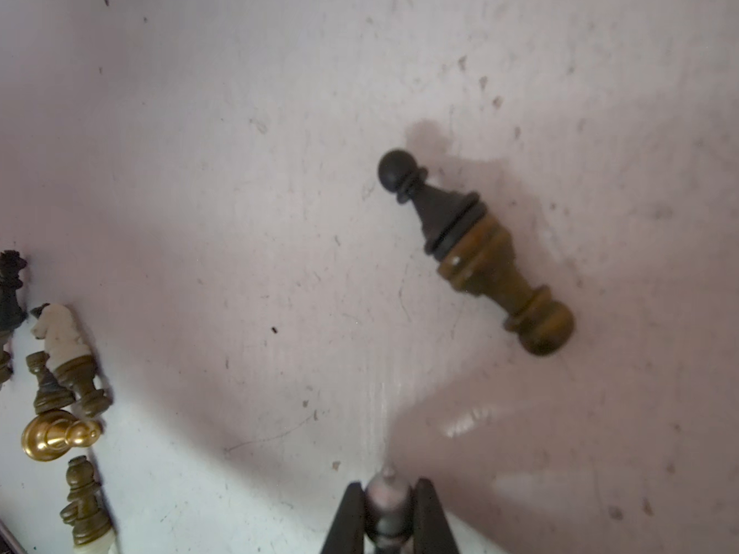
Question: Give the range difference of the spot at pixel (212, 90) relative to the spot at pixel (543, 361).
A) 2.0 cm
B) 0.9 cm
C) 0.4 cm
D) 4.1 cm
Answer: D

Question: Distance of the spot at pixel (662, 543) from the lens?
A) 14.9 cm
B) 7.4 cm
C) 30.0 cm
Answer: B

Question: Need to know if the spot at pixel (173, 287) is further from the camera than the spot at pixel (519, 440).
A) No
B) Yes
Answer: B

